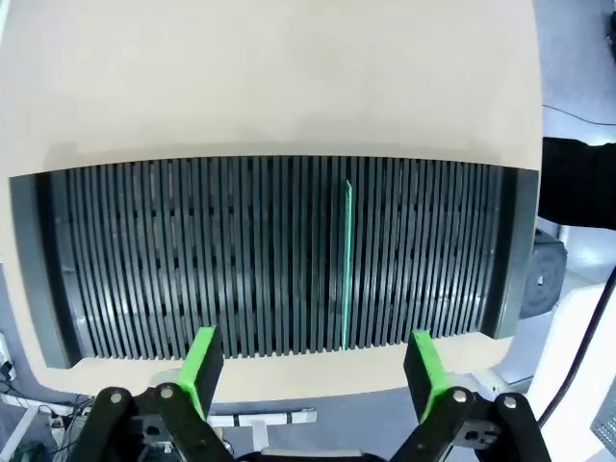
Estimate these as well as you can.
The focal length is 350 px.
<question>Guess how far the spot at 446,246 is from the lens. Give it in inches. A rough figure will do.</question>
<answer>12 inches</answer>
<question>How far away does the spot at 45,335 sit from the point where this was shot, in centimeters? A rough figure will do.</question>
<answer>24 centimeters</answer>
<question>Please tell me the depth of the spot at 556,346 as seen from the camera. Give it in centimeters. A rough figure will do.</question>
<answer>42 centimeters</answer>
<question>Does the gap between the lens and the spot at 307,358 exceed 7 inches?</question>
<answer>yes</answer>
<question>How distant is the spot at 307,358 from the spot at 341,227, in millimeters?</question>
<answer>139 millimeters</answer>
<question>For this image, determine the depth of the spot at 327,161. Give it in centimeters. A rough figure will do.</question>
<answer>28 centimeters</answer>
